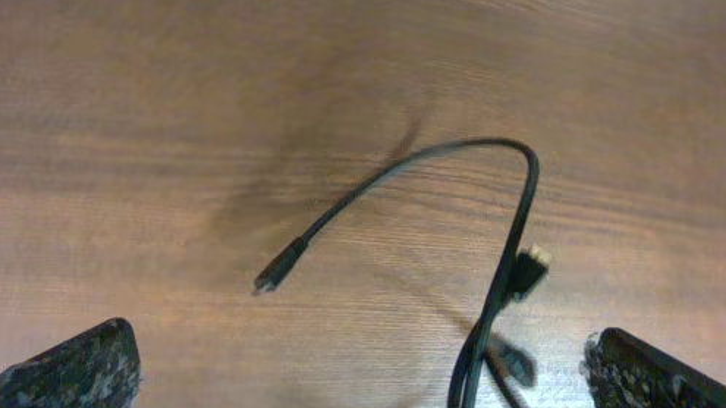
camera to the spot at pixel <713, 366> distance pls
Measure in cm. 40.3
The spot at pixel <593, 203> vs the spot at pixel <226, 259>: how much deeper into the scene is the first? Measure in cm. 8.0
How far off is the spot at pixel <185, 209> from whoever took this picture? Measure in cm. 29.2
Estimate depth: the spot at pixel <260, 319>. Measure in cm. 30.1
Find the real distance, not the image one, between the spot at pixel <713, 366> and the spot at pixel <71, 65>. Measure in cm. 53.5
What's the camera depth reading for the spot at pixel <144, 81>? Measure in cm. 28.9
